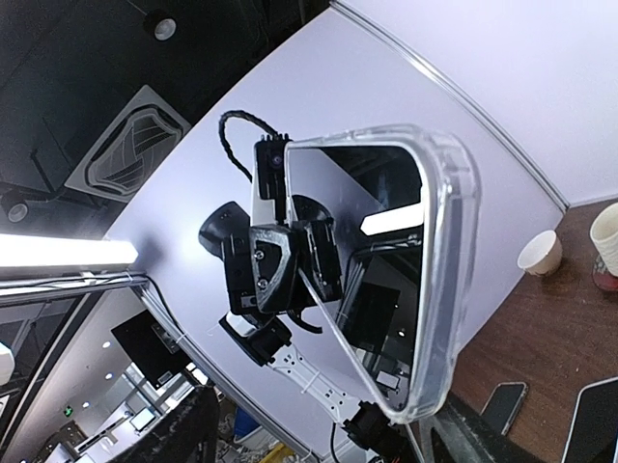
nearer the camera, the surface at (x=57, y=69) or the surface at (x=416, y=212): The surface at (x=416, y=212)
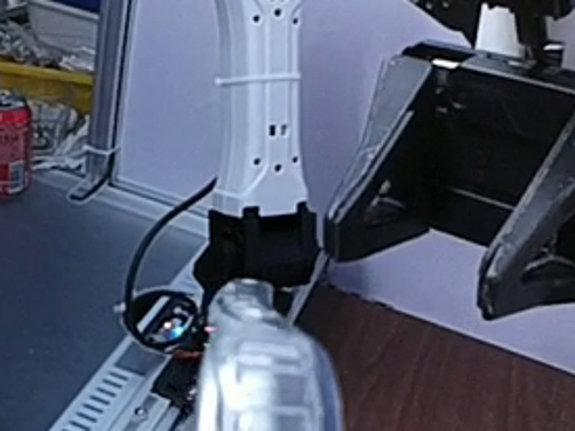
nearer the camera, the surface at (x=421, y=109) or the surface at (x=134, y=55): The surface at (x=421, y=109)
